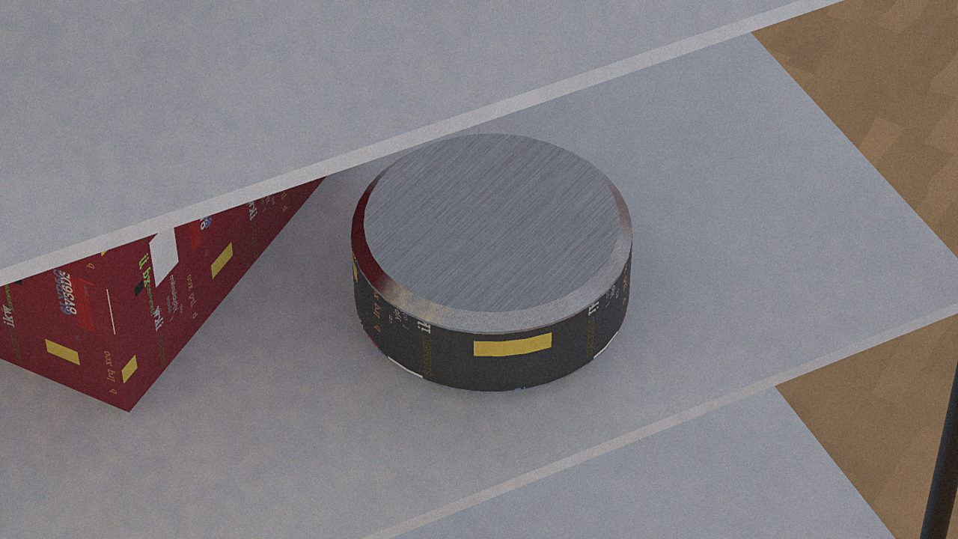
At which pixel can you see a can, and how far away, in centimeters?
(492, 263), 67.2 centimeters

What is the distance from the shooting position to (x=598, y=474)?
0.850 metres

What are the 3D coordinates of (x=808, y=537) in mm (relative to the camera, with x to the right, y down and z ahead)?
(120, 98, 829)

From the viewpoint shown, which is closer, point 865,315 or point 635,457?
point 865,315

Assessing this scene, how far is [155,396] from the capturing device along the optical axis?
0.683 metres

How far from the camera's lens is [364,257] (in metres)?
0.677

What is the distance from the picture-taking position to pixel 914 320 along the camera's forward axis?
703mm

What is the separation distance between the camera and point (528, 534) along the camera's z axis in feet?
2.724

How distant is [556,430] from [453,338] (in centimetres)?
4.2

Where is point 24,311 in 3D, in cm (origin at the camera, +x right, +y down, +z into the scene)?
(-13.3, 1.2, 66.8)

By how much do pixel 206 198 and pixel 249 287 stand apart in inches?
7.31

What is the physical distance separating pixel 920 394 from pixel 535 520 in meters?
0.164

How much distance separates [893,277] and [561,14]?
18.9 centimetres

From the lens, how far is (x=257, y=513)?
0.651 m

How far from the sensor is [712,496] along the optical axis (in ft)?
2.763

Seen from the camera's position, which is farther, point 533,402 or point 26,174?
point 533,402

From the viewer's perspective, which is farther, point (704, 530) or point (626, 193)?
point (704, 530)

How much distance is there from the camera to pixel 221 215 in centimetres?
68.9
